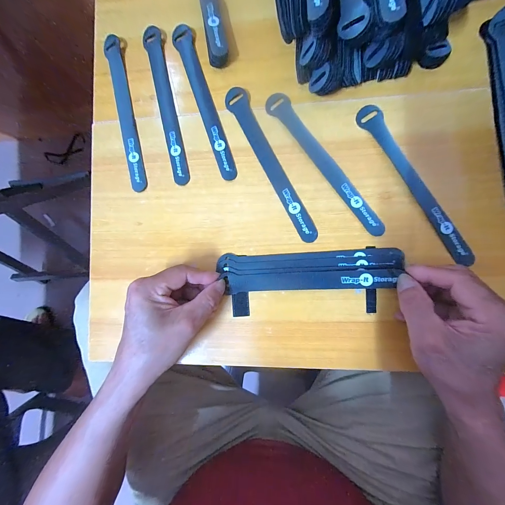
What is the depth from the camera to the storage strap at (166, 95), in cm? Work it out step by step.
Edge pixels: (150, 25), (181, 185)
Real span parallel to the image plane ≈ 19.9 cm
Span in pixels = √((181 − 150)² + (185 − 25)²) = 163 px
Focal length ≈ 240 px
Distance from the camera = focal length × real span / span in pixels = 240 × 19.9 / 163 = 29.3 cm
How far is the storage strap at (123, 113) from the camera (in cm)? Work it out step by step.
Edge pixels: (109, 34), (140, 192)
Real span parallel to the image plane ≈ 20.1 cm
Span in pixels = √((140 − 109)² + (192 − 34)²) = 161 px
Distance from the camera = focal length × real span / span in pixels = 240 × 20.1 / 161 = 30.0 cm
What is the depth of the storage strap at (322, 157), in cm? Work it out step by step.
Edge pixels: (269, 96), (385, 231)
Real span parallel to the image plane ≈ 19.9 cm
Span in pixels = √((385 − 269)² + (231 − 96)²) = 178 px
Distance from the camera = focal length × real span / span in pixels = 240 × 19.9 / 178 = 26.8 cm
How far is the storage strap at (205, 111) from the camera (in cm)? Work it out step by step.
Edge pixels: (179, 25), (228, 180)
Real span parallel to the image plane ≈ 19.6 cm
Span in pixels = √((228 − 179)² + (180 − 25)²) = 163 px
Distance from the camera = focal length × real span / span in pixels = 240 × 19.6 / 163 = 28.9 cm
